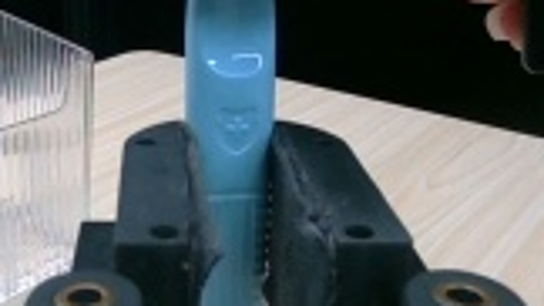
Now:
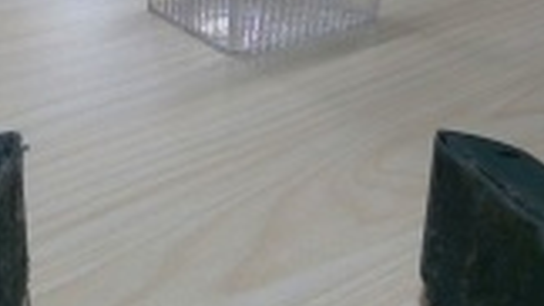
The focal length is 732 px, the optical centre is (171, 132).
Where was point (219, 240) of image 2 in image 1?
out of view
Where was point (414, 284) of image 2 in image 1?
out of view
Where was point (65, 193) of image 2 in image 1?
out of view
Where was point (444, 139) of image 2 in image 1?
on the gripper
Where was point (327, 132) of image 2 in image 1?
out of view
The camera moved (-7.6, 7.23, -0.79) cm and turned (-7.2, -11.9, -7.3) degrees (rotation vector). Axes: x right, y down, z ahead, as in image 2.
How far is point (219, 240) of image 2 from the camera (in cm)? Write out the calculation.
In image 1: out of view, so can't triangulate
Estimated depth ~ 22.2 cm
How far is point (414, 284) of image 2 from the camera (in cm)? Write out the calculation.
In image 1: out of view, so can't triangulate
Estimated depth ~ 20.8 cm
